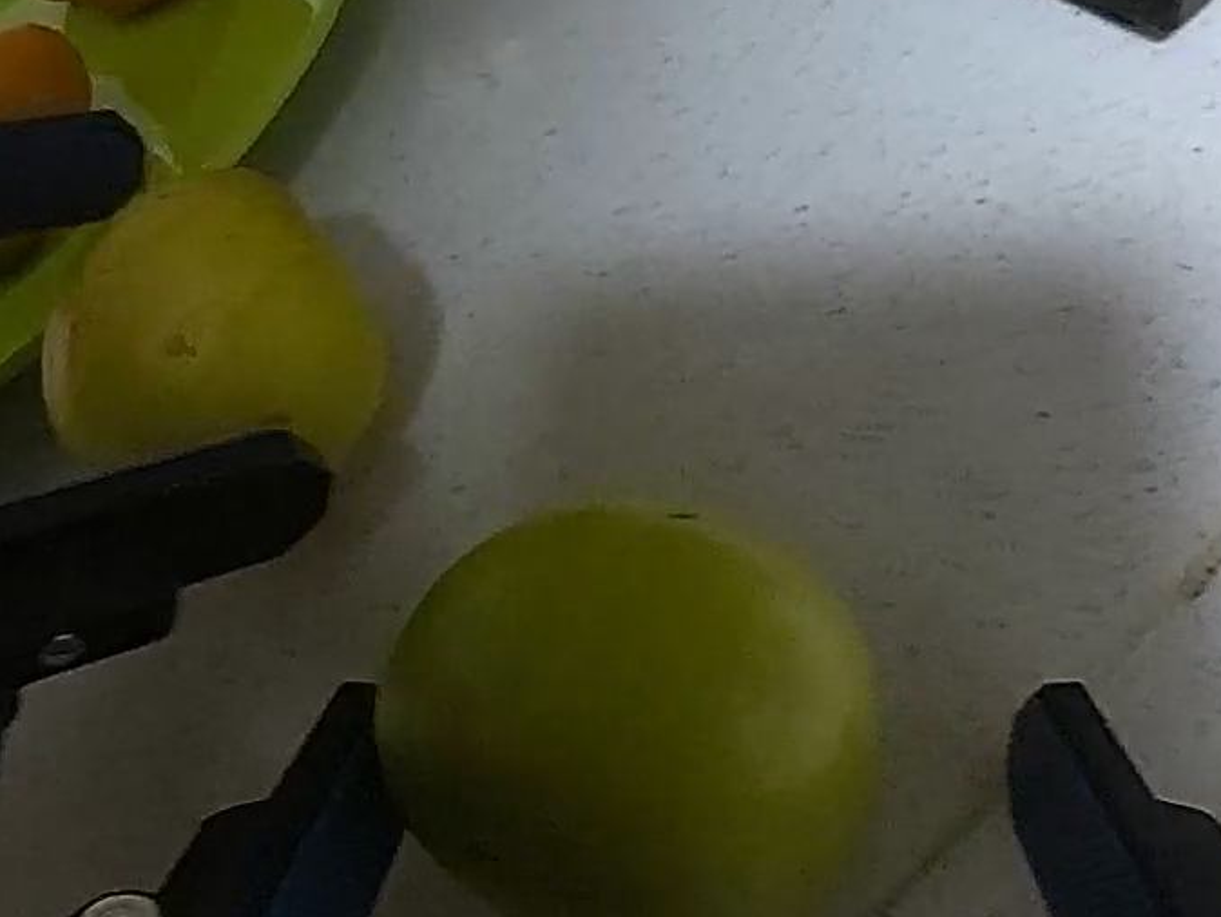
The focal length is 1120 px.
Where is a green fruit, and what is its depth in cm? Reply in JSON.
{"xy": [631, 742], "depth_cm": 8.8}
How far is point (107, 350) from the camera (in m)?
0.127
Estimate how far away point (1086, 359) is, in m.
0.154
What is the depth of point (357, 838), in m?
0.097
